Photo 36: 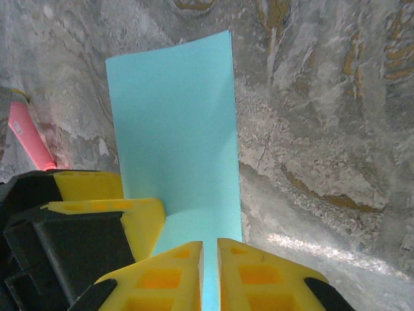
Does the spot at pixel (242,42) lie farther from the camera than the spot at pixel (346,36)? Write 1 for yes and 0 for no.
1
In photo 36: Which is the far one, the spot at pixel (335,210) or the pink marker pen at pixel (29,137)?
pink marker pen at pixel (29,137)
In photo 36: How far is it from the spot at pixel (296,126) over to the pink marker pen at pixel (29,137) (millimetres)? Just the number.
412
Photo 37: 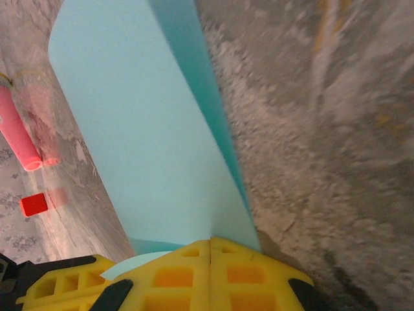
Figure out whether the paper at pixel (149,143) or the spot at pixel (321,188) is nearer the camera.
spot at pixel (321,188)
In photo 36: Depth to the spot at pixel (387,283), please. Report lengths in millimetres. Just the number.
90
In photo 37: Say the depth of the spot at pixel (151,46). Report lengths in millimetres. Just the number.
86
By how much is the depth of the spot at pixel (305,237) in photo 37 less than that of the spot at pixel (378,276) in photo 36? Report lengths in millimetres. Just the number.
26
